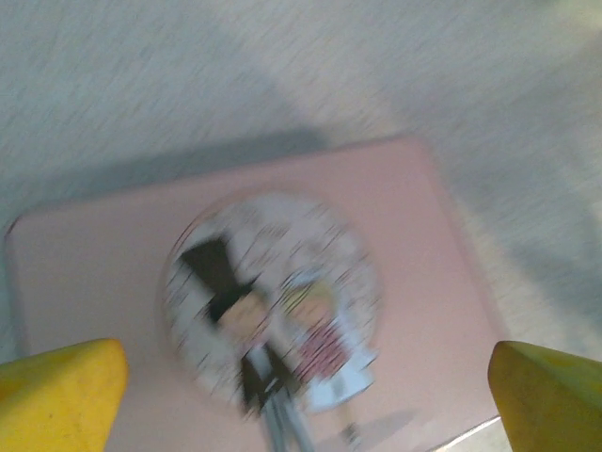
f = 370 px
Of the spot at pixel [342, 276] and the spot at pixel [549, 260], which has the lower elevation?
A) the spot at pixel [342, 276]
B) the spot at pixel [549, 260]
B
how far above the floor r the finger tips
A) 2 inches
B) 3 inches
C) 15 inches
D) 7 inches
D
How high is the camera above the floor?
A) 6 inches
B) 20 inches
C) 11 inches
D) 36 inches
C
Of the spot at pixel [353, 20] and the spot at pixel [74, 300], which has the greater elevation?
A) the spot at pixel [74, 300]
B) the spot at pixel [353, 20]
A
